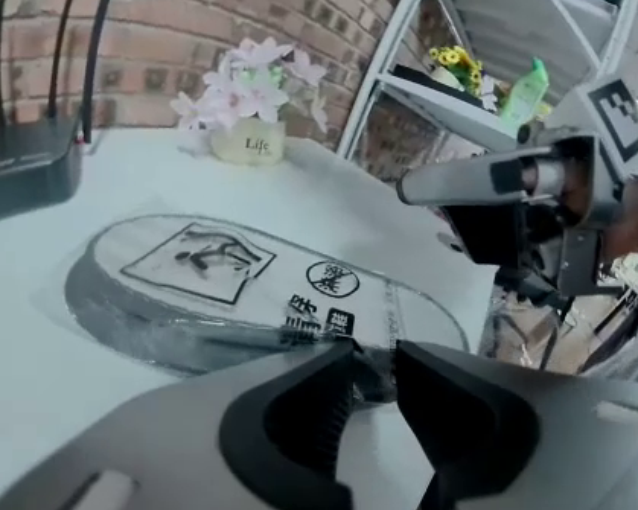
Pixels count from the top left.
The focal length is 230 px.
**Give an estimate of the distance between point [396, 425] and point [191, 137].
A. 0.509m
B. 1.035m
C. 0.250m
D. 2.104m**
A.

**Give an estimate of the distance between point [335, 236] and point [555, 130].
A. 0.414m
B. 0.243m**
B.

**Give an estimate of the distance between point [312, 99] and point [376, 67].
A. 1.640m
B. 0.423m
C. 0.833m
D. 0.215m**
B.

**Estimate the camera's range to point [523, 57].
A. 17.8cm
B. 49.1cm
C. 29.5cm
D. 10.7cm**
B.

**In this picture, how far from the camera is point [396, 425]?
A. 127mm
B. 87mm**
A.

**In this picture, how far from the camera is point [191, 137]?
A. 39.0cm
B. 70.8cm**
A.

